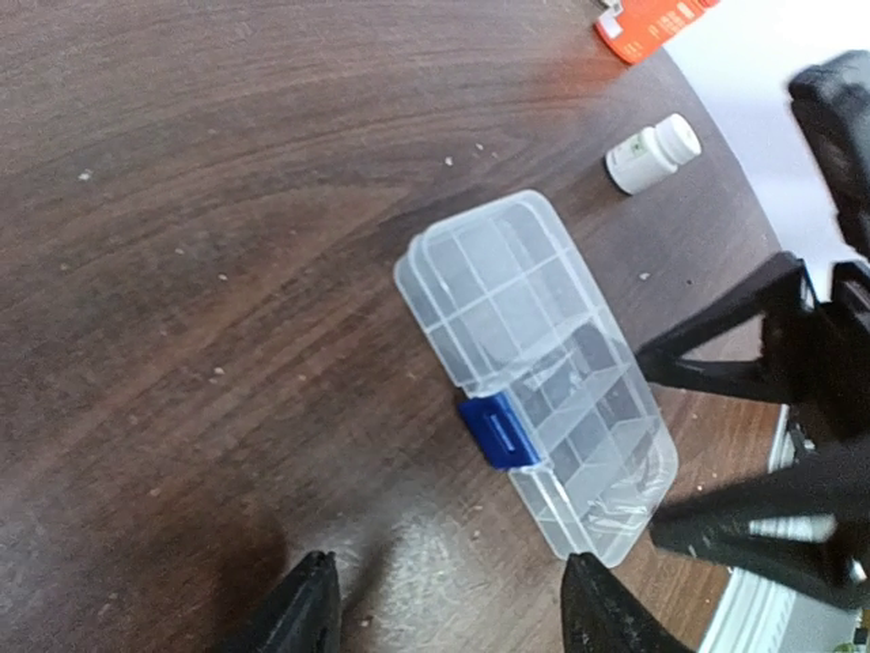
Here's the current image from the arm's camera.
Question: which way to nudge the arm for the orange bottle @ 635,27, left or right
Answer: I'd say right.

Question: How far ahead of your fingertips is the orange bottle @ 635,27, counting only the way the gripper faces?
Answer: The orange bottle @ 635,27 is 308 millimetres ahead.

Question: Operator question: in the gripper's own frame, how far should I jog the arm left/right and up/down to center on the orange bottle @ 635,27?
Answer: Move 148 millimetres to the right and 197 millimetres up.

